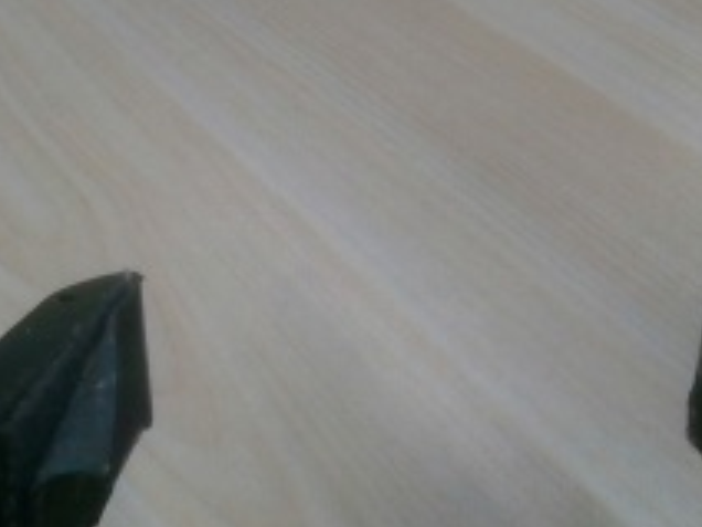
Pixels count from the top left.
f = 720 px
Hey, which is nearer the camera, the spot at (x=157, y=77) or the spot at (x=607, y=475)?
spot at (x=607, y=475)
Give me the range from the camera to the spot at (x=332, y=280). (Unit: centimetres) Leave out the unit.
16.4
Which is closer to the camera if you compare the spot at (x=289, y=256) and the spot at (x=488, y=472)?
spot at (x=488, y=472)
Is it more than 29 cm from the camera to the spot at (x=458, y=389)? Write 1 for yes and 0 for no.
0
